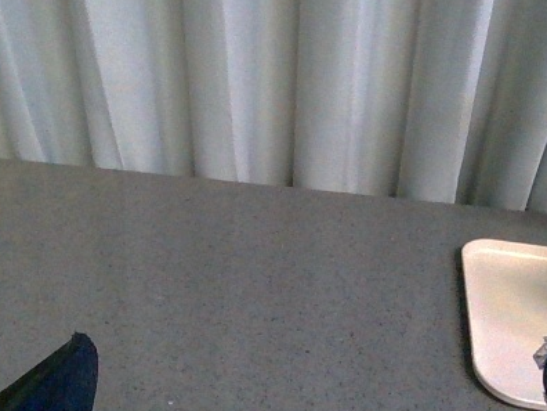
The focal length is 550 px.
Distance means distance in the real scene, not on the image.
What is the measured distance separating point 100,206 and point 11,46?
0.22 meters

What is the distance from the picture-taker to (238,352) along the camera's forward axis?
0.44 meters

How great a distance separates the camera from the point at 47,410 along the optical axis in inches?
3.09

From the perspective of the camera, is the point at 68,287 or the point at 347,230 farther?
the point at 347,230

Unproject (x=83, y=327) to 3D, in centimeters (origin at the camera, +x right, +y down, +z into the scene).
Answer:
(-16.1, 10.3, 45.9)

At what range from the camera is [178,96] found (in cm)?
69.9

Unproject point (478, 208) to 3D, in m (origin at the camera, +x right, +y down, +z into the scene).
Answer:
(0.255, 0.004, 0.689)

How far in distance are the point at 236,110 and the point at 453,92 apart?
247 millimetres

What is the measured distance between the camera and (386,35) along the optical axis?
0.62 m

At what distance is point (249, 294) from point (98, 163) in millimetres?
351

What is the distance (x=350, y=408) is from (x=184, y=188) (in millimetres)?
403

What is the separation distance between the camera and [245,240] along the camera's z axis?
1.967 feet

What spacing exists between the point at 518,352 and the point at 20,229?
0.52 m

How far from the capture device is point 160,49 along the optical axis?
0.67 metres

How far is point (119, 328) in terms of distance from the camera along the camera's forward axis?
461 mm

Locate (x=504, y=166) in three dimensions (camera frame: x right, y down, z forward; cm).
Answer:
(27.5, -4.6, 66.2)

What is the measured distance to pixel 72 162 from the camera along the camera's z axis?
77.7cm

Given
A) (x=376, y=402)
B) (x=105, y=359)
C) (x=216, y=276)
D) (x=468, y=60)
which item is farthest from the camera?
(x=468, y=60)

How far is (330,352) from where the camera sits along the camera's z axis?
0.44m

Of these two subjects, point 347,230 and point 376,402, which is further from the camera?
point 347,230

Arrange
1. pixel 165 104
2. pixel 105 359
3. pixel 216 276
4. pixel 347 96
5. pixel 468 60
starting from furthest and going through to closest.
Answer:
pixel 165 104 → pixel 347 96 → pixel 468 60 → pixel 216 276 → pixel 105 359

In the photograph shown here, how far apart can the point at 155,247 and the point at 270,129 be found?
22.6 centimetres

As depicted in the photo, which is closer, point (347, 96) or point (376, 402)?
point (376, 402)
